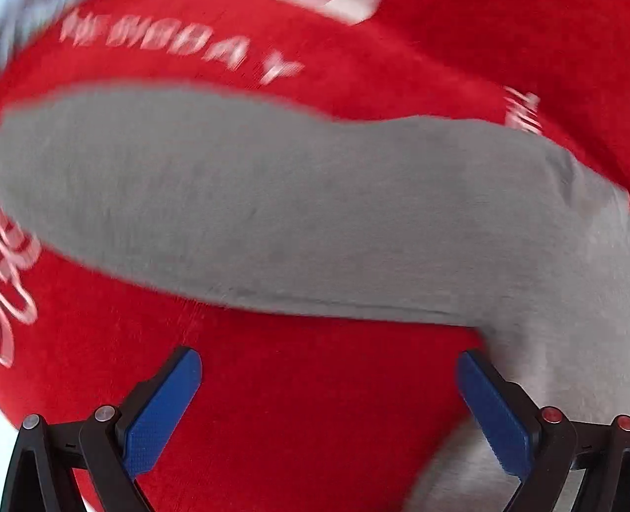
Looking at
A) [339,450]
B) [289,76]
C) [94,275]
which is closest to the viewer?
[339,450]

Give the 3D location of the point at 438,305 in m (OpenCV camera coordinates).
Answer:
(0.063, 0.025, 0.145)

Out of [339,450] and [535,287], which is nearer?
[339,450]

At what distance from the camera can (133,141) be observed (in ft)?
0.541

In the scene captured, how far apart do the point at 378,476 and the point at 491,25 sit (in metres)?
0.345

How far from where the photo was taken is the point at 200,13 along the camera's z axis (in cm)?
21.4

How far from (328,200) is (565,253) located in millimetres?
162

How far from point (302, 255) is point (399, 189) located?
0.220ft

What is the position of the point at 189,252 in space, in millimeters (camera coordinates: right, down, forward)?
(-66, -2, 152)

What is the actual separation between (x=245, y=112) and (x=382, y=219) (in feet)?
0.363

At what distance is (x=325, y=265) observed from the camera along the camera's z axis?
0.481 feet

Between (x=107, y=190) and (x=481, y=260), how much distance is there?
0.752ft

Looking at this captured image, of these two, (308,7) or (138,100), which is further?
(308,7)

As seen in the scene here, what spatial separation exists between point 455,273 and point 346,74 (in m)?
0.172

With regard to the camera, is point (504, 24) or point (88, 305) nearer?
point (88, 305)

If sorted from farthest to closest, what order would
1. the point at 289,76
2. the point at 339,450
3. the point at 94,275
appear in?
the point at 289,76
the point at 94,275
the point at 339,450

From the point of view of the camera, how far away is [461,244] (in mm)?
157

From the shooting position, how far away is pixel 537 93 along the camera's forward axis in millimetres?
206

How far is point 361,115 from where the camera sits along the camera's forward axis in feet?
0.662

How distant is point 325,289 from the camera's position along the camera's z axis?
0.143 meters

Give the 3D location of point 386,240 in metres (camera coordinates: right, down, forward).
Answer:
(0.037, -0.008, 0.153)

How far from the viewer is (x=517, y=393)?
69 millimetres

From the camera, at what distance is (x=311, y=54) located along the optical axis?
0.695 ft
